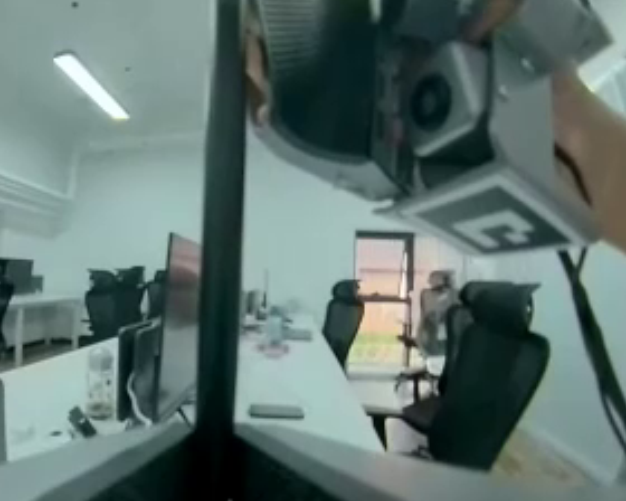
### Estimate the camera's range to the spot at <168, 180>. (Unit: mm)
roughly 4082 mm

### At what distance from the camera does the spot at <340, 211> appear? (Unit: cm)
roughly 441.4 cm

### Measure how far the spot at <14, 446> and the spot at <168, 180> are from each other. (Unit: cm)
roughly 408.6 cm

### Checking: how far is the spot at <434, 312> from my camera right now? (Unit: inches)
roughly 142.2 in

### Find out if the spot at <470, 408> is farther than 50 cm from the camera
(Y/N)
Y

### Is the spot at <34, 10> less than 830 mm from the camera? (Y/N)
N

